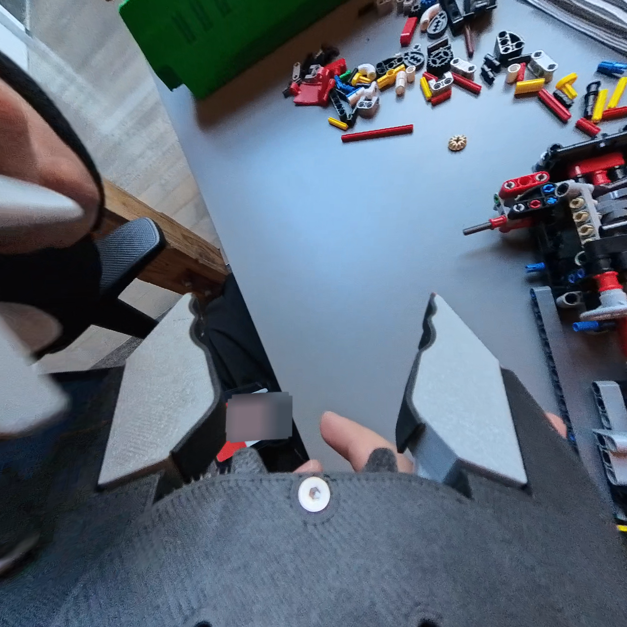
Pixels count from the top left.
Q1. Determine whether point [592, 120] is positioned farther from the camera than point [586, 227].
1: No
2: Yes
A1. 2

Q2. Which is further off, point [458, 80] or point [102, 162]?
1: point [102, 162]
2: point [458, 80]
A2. 1

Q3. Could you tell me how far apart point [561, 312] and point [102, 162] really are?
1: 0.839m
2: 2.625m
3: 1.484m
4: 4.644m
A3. 2

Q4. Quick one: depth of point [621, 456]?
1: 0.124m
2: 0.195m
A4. 1

